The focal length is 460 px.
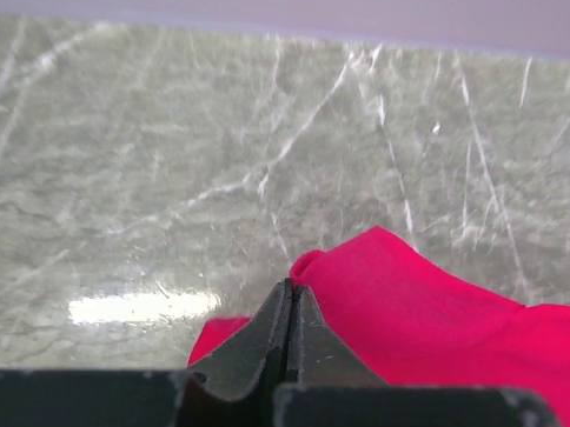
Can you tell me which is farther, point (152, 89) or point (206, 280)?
point (152, 89)

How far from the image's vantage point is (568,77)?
0.511 meters

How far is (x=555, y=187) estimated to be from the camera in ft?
1.563

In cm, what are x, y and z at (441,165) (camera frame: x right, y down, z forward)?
(15.8, -4.9, 46.1)

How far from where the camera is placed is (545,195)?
47.2 cm

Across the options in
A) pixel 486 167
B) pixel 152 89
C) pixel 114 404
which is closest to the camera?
pixel 114 404

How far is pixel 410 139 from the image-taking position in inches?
18.18

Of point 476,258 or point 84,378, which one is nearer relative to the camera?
point 84,378

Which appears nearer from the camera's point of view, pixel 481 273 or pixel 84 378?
pixel 84 378

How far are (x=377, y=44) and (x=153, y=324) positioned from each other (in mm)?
350

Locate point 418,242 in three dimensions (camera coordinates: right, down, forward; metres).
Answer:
(0.130, 0.029, 0.439)

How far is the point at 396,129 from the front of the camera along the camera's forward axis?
0.462 meters

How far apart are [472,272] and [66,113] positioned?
40.1cm

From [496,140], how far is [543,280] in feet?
0.504

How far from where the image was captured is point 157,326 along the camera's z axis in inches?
15.20

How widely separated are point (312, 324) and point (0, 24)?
17.72 inches

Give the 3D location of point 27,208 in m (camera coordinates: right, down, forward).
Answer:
(-0.212, -0.003, 0.392)

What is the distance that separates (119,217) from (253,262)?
0.396ft

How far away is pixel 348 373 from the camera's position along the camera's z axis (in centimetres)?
7.7

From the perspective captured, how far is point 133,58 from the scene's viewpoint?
436mm

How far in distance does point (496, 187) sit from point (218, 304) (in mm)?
302

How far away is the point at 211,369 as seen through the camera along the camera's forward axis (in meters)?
0.080

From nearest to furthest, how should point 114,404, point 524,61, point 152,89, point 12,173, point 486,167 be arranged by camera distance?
point 114,404 → point 12,173 → point 152,89 → point 486,167 → point 524,61
